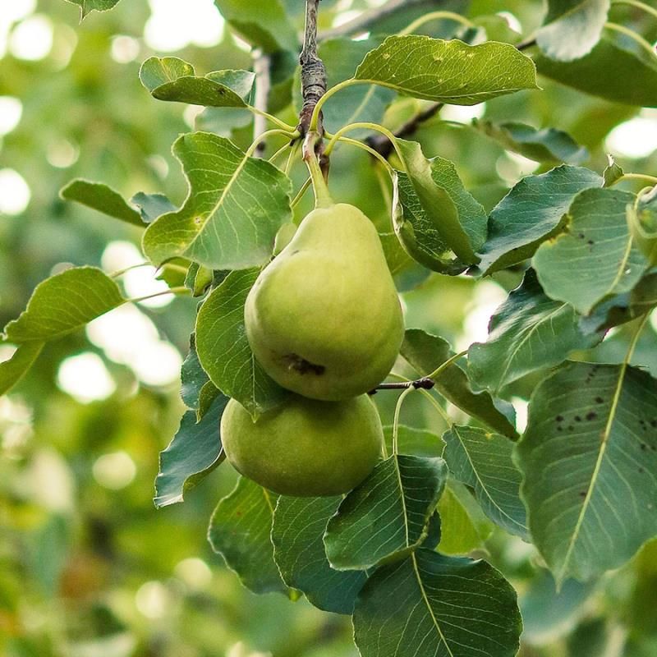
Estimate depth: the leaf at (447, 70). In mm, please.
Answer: The distance between the camera and the leaf at (447, 70) comes out to 669 millimetres.
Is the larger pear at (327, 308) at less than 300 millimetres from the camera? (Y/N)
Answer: N.
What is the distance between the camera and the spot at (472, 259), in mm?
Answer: The depth of the spot at (472, 259) is 676 millimetres.
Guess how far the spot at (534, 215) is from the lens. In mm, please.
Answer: From the viewpoint of this photo, the spot at (534, 215) is 684 millimetres away.
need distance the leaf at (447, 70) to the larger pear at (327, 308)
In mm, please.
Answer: The distance of the leaf at (447, 70) from the larger pear at (327, 308) is about 126 millimetres.
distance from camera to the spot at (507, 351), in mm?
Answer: From the lens, the spot at (507, 351) is about 647 millimetres away.
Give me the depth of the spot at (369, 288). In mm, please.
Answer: The range from the camera to the spot at (369, 288) is 621 millimetres.
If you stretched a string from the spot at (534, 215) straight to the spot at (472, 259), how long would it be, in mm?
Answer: Going straight from the spot at (534, 215) to the spot at (472, 259) covers 33 millimetres.
